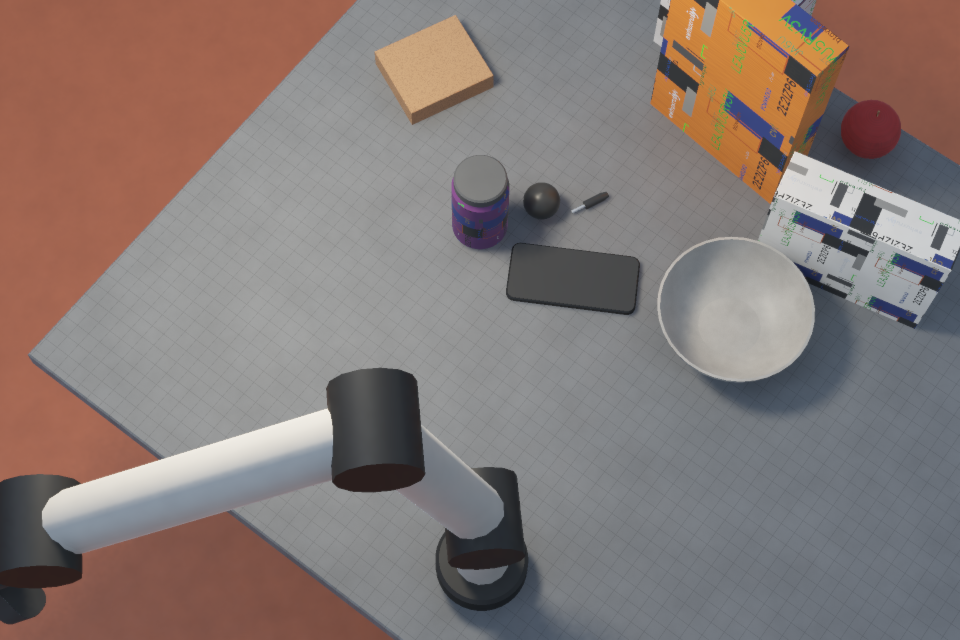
<question>I need to know if the jar at pixel (480, 202) is closer than 13 ft to the camera.</question>
<answer>Yes</answer>
<question>Estimate the distance between the camera and the phone at pixel (573, 278).</question>
<answer>About 6 ft.</answer>
<question>Looking at this photo, what's the depth of the bowl at pixel (735, 309)?</question>
<answer>About 6 ft.</answer>
<question>checking depth order, pixel (868, 90) or pixel (931, 268) nearer the camera?</question>
<answer>Pixel (931, 268) is nearer the lens.</answer>
<question>How far from the jar at pixel (480, 202) is the bowl at pixel (735, 309)?</question>
<answer>Looks like 1 ft.</answer>
